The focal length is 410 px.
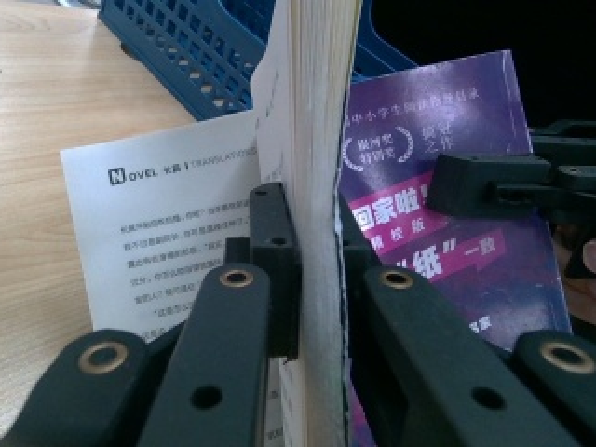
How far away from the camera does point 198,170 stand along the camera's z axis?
0.144m

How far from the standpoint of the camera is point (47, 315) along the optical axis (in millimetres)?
172

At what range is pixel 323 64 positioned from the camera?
0.074 meters

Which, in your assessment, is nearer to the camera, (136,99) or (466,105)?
(466,105)

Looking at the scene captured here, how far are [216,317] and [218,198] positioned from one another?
88mm

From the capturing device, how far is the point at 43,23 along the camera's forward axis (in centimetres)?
34.0

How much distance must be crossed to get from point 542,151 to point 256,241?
15.6 centimetres

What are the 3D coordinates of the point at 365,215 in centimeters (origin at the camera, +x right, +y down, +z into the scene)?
(2.6, -0.3, 15.8)

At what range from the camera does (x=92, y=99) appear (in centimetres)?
29.7

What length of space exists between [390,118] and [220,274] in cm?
10.2

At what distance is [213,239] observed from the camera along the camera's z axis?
0.481ft

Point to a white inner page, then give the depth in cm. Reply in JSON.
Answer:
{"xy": [159, 224], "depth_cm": 14.3}

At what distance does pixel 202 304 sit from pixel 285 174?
4.6 centimetres

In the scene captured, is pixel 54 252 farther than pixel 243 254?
Yes

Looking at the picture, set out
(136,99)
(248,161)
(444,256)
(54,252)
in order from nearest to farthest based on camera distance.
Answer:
(248,161) < (444,256) < (54,252) < (136,99)

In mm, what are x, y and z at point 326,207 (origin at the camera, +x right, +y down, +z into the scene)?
(5, -3, 77)

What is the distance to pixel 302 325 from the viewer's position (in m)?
0.087

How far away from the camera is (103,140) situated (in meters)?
0.270
